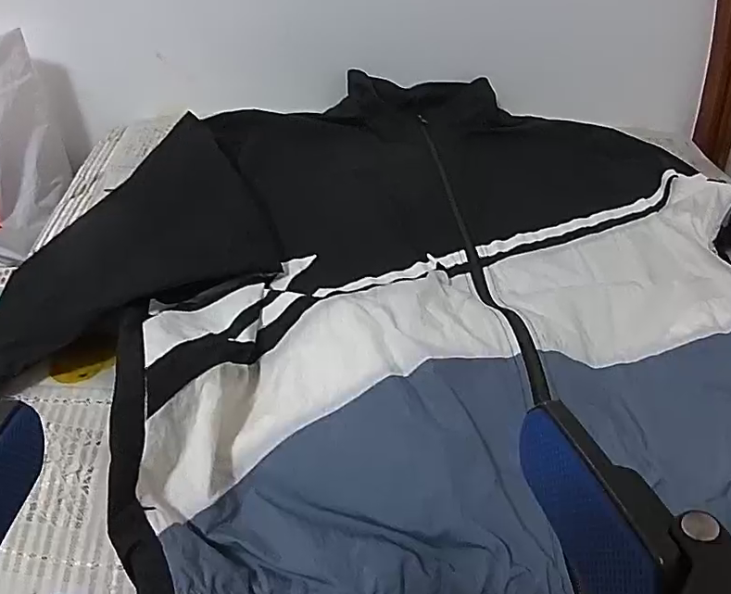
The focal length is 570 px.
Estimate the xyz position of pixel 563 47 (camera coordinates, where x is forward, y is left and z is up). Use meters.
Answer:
(0.735, -0.298, 0.348)

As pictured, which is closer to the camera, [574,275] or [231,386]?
[231,386]

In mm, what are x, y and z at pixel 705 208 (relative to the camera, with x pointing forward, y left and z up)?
(546, -380, 85)

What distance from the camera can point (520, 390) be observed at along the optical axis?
354 mm

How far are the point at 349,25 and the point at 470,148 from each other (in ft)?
0.747

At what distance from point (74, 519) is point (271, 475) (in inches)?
4.73

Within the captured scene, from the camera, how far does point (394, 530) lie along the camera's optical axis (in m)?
0.289

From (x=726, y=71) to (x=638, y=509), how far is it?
93.3 centimetres

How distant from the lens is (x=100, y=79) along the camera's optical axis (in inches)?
27.14

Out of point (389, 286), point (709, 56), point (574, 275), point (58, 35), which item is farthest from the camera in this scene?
point (709, 56)

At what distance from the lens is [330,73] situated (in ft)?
2.393

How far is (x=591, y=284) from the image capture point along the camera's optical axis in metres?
0.488

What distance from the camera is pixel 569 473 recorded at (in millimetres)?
95

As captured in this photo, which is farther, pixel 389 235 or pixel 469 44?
pixel 469 44

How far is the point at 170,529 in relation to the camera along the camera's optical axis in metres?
0.264

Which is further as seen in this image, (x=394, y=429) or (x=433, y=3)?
(x=433, y=3)

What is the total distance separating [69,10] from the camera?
24.44 inches

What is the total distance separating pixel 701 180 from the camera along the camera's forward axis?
581mm

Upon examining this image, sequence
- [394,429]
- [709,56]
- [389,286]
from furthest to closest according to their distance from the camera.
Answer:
[709,56]
[389,286]
[394,429]

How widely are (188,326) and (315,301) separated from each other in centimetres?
9.5

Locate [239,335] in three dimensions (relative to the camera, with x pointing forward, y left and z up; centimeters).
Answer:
(39.5, 8.8, -2.8)

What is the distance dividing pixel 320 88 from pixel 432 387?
1.742ft

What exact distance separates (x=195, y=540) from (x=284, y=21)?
636 mm
